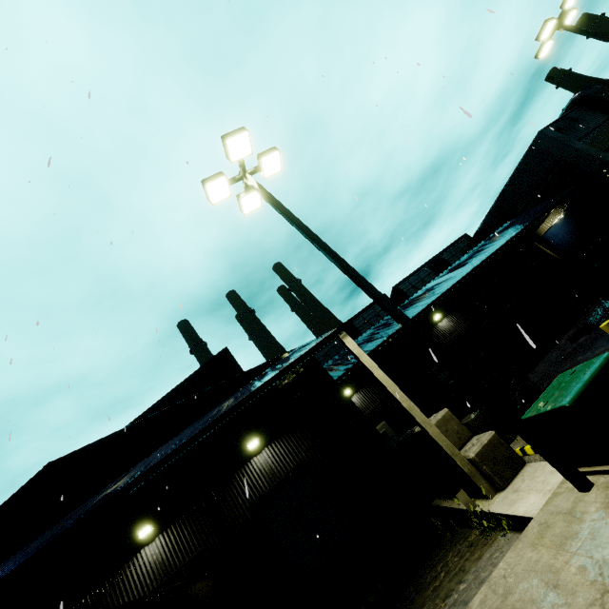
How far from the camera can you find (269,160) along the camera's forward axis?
346 inches

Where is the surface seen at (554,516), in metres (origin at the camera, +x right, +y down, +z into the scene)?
(3.82, 3.24, 4.66)

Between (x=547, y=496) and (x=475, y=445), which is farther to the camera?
(x=475, y=445)

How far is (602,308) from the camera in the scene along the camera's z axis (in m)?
14.2

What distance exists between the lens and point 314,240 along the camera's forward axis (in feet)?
23.7

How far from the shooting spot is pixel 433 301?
55.6 ft

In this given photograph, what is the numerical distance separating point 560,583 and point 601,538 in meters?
0.74

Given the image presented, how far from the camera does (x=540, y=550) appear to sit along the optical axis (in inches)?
169

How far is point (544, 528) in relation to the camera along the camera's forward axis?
459 cm

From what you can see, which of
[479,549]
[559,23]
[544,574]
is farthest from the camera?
[559,23]

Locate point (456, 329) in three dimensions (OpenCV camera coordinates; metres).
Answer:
(11.36, 1.89, 22.78)

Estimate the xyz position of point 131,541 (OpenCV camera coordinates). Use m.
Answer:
(-6.71, 9.22, 11.83)

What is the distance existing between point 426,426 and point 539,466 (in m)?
2.42

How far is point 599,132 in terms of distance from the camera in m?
23.1

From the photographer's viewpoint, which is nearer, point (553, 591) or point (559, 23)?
point (553, 591)

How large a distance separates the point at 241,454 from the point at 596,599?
12246 mm

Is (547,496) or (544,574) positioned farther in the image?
(547,496)

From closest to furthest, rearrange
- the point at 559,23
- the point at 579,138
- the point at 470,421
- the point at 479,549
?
the point at 479,549, the point at 470,421, the point at 559,23, the point at 579,138

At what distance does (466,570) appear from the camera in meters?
6.62

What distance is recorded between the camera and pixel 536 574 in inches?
157

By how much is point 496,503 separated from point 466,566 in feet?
4.92

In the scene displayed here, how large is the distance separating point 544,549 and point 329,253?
6025mm

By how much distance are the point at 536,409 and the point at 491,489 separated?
3.43 metres
